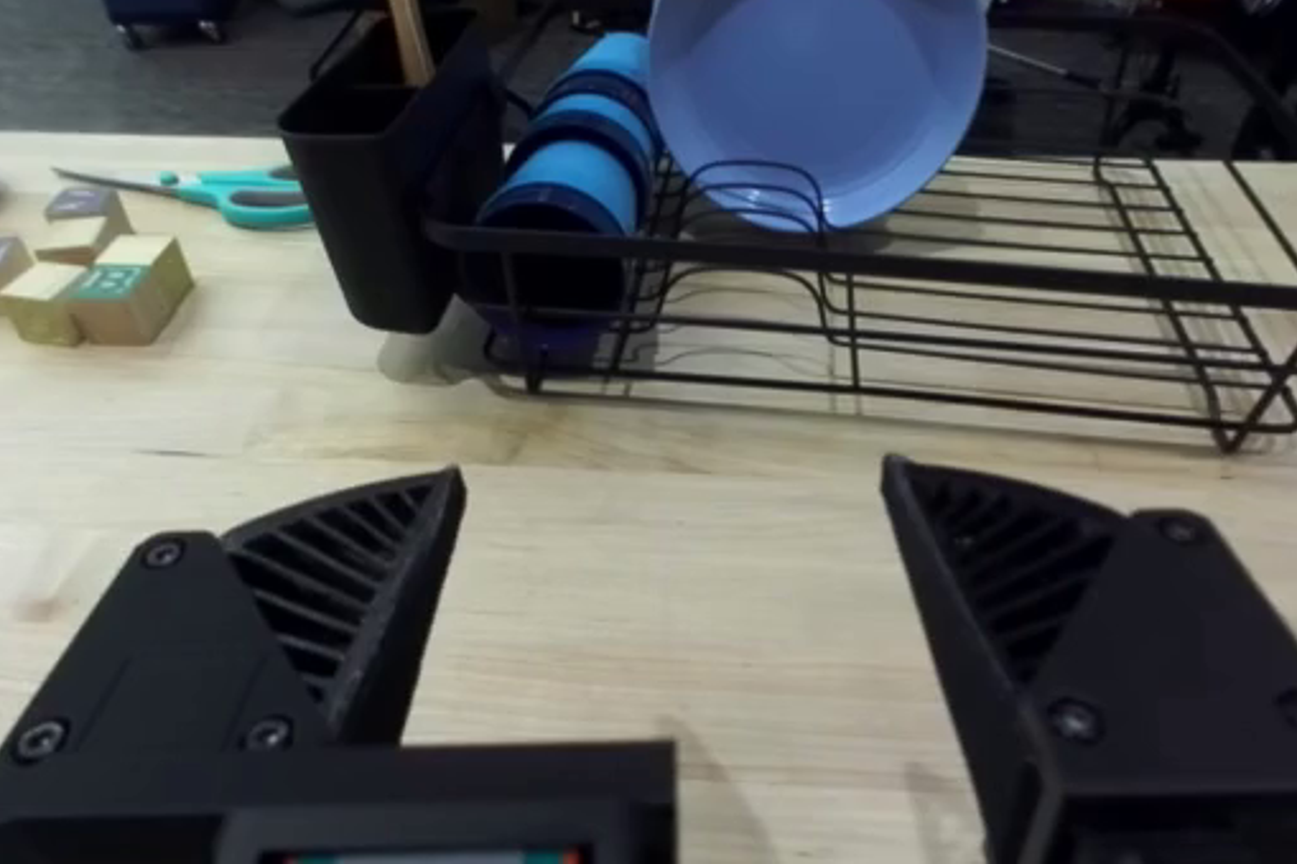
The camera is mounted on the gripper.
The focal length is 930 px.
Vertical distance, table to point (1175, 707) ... 20.1 centimetres.
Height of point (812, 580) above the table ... 0.0 centimetres.
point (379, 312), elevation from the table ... 4.3 centimetres.
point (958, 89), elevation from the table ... 9.1 centimetres.
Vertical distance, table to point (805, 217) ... 2.5 centimetres.
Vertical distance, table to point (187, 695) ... 19.8 centimetres.
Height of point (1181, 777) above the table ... 20.2 centimetres.
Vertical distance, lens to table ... 28.6 centimetres.
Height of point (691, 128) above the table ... 6.6 centimetres.
